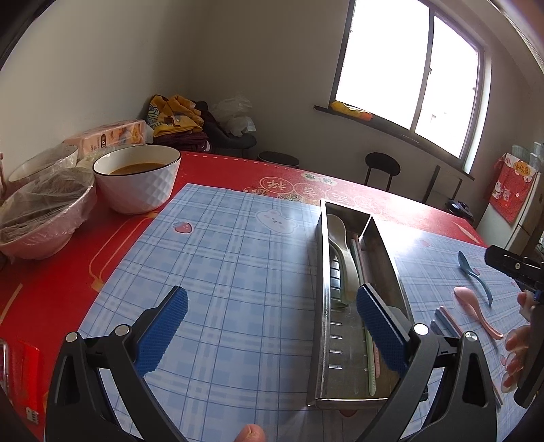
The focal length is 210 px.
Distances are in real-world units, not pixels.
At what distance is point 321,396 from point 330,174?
4.268 ft

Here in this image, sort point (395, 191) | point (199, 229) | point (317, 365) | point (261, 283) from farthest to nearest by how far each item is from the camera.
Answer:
point (395, 191) > point (199, 229) > point (261, 283) > point (317, 365)

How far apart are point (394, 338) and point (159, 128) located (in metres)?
0.78

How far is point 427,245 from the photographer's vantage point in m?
0.35

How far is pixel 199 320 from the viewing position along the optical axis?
16.3 centimetres

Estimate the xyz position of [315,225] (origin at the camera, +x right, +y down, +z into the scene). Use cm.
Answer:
(7.2, -0.2, 33.2)

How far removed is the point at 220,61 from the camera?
913 millimetres

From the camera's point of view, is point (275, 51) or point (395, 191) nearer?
point (275, 51)

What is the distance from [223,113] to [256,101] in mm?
269

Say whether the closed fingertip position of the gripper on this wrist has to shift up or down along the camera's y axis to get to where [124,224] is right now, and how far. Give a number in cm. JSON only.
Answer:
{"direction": "up", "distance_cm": 3.8}

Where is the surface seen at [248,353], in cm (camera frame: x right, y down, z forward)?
(-1.8, 10.3, 14.7)

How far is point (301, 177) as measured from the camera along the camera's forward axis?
51.0 centimetres

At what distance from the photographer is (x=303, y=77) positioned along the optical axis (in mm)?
966

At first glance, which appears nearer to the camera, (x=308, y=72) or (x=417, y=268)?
(x=417, y=268)

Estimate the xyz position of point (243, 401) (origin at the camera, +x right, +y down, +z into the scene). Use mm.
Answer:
(-20, 127, 111)

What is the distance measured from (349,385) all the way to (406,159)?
4.903 feet

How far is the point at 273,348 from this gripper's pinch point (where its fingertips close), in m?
0.07

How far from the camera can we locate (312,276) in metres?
0.24

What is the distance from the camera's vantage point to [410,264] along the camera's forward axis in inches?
11.29

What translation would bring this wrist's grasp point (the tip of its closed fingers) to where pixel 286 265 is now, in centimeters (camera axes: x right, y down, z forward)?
(2.0, 1.1, 11.2)

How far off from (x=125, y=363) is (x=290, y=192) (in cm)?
40.3

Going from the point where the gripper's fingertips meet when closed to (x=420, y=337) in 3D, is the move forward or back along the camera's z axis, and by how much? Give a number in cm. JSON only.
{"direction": "back", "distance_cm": 7.6}

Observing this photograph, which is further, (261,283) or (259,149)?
(259,149)

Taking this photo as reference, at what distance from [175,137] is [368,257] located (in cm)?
66.5

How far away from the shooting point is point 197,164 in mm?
463

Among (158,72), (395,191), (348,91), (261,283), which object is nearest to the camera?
(261,283)

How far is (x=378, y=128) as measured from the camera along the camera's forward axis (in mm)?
1083
